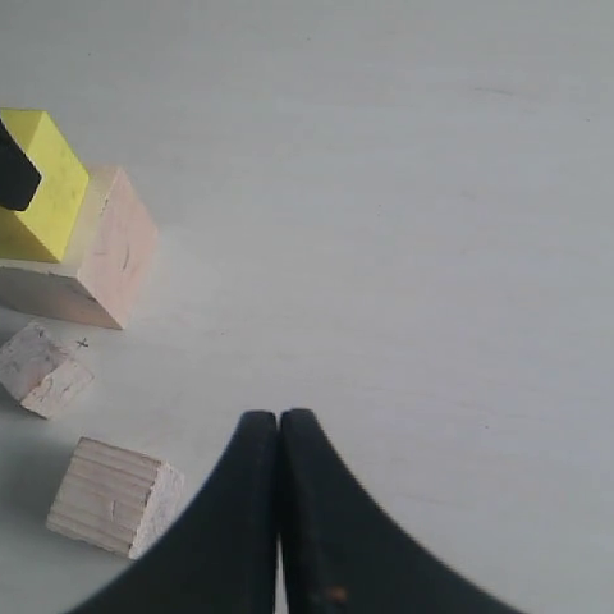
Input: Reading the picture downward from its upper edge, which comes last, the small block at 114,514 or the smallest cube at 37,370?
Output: The small block
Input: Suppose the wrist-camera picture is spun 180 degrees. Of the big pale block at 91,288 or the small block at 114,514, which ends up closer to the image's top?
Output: The small block
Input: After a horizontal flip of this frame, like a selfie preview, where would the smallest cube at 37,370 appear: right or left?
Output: Right
